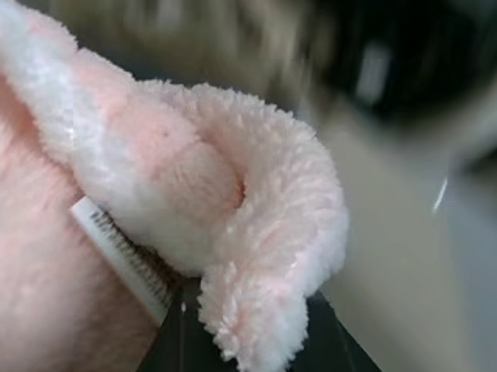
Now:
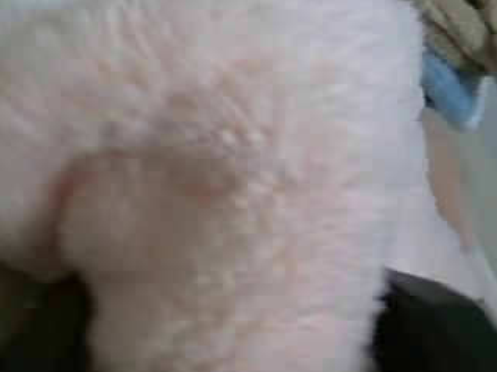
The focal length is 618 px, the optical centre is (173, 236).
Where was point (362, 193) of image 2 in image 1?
moved
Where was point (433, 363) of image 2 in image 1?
on the gripper
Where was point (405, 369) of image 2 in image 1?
on the gripper
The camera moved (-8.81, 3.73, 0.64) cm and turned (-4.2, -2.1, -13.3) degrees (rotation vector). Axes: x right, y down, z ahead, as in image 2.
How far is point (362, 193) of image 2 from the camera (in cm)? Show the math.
In image 1: it moved, so can't triangulate
Estimated depth ≈ 7.4 cm
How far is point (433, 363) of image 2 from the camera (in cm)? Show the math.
In image 1: it moves with the camera, so can't triangulate
Estimated depth ≈ 7.0 cm
